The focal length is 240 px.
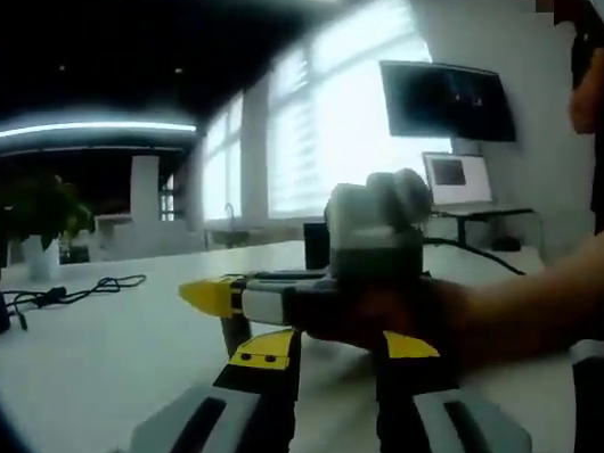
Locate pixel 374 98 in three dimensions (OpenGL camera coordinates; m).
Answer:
(0.453, 0.847, -1.377)

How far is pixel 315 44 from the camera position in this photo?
174.9 cm

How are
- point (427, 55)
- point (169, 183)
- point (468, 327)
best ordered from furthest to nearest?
point (169, 183), point (427, 55), point (468, 327)

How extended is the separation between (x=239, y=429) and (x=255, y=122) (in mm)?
2778

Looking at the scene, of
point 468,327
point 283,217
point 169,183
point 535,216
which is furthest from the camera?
point 169,183

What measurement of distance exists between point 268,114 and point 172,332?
2406mm

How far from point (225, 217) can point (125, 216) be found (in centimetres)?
236.5

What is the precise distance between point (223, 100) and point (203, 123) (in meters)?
0.644

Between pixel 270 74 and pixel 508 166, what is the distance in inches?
95.09

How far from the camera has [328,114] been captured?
1.690 metres

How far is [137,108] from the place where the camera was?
2381 millimetres

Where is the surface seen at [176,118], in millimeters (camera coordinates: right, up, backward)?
(-2029, 1686, -3180)

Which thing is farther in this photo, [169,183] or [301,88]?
[169,183]

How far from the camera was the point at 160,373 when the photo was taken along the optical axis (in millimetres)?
185

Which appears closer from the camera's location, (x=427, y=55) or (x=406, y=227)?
(x=406, y=227)

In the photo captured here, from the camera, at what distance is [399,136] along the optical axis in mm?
877

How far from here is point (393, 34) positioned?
1.181m

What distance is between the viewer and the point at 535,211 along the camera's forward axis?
701mm

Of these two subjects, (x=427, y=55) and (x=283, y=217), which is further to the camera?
(x=283, y=217)

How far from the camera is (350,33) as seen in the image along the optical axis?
4.767 ft

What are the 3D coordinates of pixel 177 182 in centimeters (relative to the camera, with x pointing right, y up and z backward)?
(-265.9, 92.6, -458.4)

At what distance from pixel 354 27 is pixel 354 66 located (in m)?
0.420

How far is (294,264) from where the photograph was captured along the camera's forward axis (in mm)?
668
